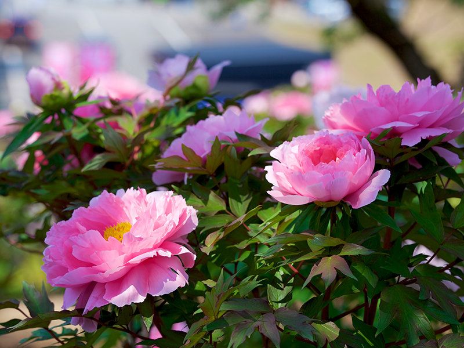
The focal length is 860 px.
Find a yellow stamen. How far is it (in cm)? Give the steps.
Position in the image: (117, 230)
Edge pixels: (103, 236), (131, 225)
Size in the image = √((131 - 103)² + (236 - 225)²) = 30 px
Physical size ≈ 3.3 cm
Distance from the camera = focal length × physical size / size in the image = 860 × 3.3 / 30 = 94.6 cm
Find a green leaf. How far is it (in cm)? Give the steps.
Position in the image: (429, 214)
Edge pixels: (424, 188), (439, 242)
Size in the image = √((439 - 424)² + (242 - 188)²) = 56 px
Physical size ≈ 6.0 cm
Distance from the camera = focal length × physical size / size in the image = 860 × 6.0 / 56 = 92.1 cm
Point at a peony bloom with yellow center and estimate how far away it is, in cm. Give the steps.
Position in the image: (120, 250)
Edge pixels: (47, 280), (196, 218)
Size in the image = √((196 - 47)² + (280 - 218)²) = 161 px
Physical size ≈ 16.7 cm
Distance from the camera = focal length × physical size / size in the image = 860 × 16.7 / 161 = 89.2 cm
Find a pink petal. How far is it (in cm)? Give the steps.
Position in the image: (368, 189)
Edge pixels: (351, 205), (389, 171)
Size in the image = √((389 - 351)² + (205 - 171)²) = 51 px
Physical size ≈ 5.2 cm
Distance from the camera = focal length × physical size / size in the image = 860 × 5.2 / 51 = 87.7 cm
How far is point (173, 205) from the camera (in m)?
0.908
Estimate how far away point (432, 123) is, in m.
0.945
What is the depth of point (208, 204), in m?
0.992
